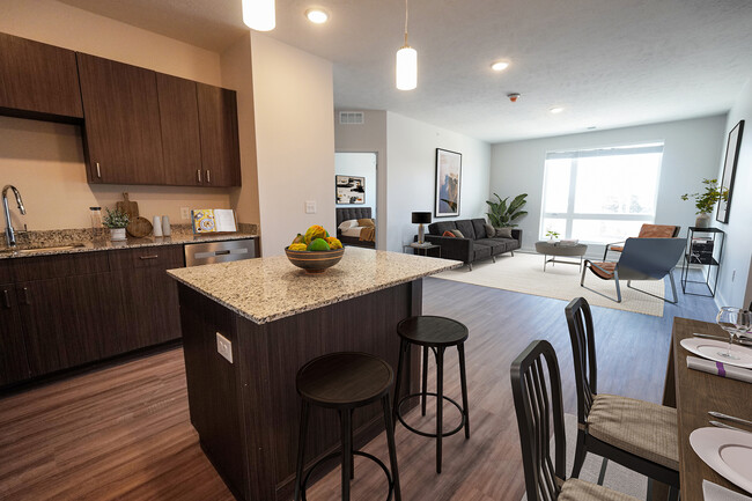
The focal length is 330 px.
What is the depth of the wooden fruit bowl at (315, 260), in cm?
150.7
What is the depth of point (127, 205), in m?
2.922
